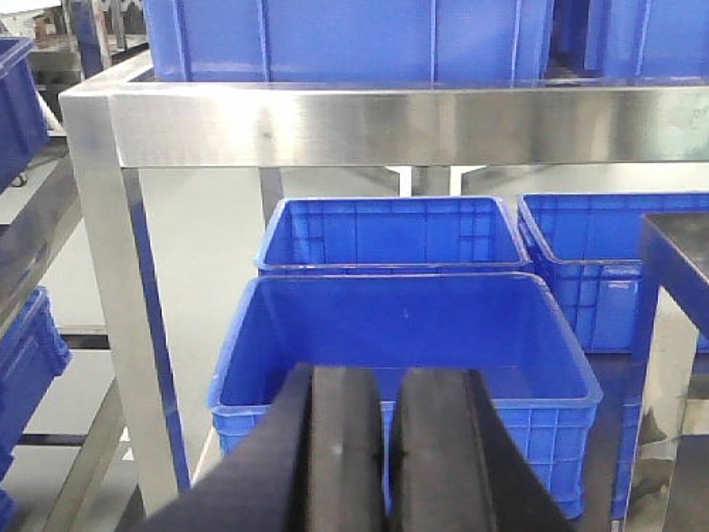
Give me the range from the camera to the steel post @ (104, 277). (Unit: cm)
60.5 cm
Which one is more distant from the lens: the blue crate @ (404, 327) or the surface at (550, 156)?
the blue crate @ (404, 327)
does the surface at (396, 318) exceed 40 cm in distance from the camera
yes
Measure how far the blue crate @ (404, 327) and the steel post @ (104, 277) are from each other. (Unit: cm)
54.7 cm
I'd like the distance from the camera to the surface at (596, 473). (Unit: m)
0.895 m
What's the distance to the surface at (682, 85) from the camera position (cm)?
53.4 cm
